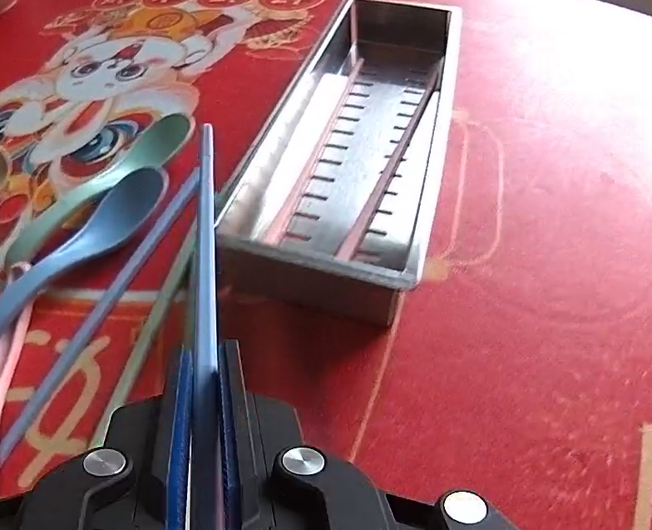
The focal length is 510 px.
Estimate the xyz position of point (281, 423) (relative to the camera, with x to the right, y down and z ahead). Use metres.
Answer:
(-0.007, 0.028, 0.088)

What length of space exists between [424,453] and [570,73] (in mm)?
348

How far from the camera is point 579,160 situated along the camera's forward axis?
0.313m

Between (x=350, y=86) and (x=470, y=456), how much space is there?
0.882 ft

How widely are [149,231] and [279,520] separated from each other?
232 mm

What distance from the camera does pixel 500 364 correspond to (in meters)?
0.222

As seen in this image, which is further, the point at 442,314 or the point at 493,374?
the point at 442,314

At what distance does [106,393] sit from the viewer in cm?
21.0

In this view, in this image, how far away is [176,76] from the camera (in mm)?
384

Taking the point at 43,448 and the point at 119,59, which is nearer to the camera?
the point at 43,448

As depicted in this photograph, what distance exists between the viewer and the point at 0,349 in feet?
0.700

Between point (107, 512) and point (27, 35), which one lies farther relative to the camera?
point (27, 35)

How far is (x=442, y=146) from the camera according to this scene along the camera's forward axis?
0.836ft

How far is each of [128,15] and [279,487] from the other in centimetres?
55.0

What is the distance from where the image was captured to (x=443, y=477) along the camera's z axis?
190 mm

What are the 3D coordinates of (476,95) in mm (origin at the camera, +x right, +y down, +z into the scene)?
(117, -122, 359)

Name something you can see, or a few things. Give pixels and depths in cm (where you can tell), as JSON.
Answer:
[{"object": "steel utensil tray", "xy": [439, 154], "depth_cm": 25.1}, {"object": "blue chopstick", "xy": [208, 235]}]

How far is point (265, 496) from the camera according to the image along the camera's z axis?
71mm
